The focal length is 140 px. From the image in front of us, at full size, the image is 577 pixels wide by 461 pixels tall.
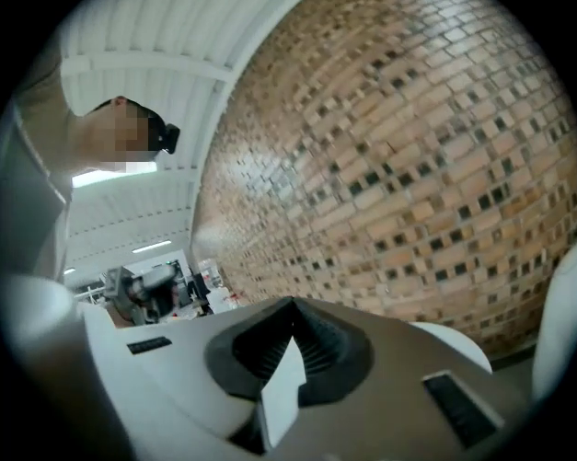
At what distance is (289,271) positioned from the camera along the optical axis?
0.839 metres

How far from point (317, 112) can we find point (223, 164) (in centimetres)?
101.5

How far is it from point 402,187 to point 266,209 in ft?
2.305

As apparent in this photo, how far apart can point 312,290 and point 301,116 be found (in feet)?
2.886

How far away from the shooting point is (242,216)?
109.7 cm

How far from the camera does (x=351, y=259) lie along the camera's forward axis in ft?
1.755

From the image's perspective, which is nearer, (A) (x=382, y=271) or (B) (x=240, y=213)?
(A) (x=382, y=271)

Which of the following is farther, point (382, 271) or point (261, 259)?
point (261, 259)

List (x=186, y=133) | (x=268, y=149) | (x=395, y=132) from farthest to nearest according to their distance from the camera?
1. (x=186, y=133)
2. (x=268, y=149)
3. (x=395, y=132)

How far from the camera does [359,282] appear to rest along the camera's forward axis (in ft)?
1.722

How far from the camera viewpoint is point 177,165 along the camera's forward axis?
1.740 meters

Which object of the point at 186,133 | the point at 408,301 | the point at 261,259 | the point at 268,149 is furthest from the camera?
the point at 186,133

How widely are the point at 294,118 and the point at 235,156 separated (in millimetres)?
622

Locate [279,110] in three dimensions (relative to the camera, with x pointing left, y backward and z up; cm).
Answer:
(5.1, -59.5, 62.6)

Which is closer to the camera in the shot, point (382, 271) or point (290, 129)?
point (382, 271)

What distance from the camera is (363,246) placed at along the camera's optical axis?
48.9cm

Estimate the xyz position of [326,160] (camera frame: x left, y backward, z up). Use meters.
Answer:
(-0.150, -0.512, 0.281)

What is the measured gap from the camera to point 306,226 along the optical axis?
2.173 feet

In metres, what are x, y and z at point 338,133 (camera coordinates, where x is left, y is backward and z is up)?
(-0.186, -0.446, 0.366)

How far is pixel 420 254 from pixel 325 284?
0.442 m

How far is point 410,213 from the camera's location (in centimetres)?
35.0

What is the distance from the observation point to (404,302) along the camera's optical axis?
0.398 metres

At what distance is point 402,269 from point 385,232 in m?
0.149
